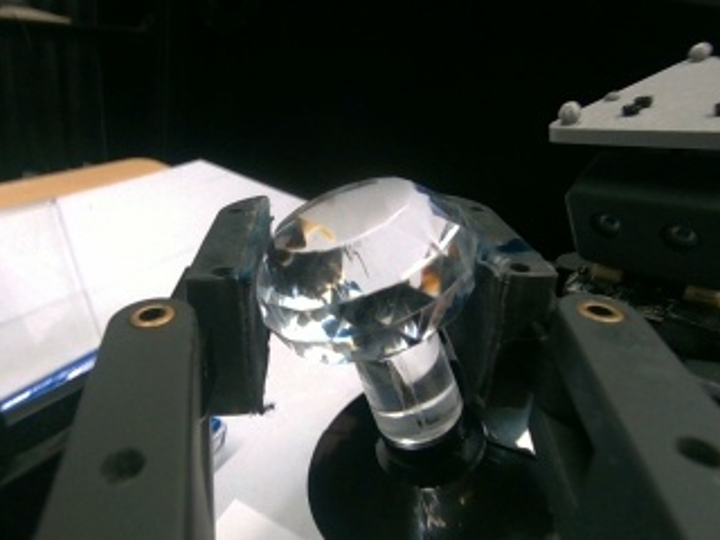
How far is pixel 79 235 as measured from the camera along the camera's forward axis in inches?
15.13

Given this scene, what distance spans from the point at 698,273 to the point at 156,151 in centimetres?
139.8

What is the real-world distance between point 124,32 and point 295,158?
61.8 centimetres

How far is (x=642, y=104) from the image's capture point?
13.4 cm

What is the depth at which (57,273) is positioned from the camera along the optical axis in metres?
0.245

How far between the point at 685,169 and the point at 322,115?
91.7cm

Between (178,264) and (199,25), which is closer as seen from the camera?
(178,264)

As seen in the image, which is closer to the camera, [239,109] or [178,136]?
[239,109]

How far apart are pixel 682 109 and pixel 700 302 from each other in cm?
5.1

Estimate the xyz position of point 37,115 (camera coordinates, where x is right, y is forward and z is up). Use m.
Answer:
(-1.309, 1.880, 0.625)

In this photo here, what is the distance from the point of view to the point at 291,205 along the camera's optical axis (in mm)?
530

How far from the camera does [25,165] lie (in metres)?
1.910

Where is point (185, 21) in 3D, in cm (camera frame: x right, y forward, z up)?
(-43.8, 118.9, 62.3)

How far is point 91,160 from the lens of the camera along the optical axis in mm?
2089

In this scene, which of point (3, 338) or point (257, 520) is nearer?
point (257, 520)

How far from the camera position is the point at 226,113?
3.845 feet

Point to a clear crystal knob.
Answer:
(367, 271)

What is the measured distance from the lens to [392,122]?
2.899 feet
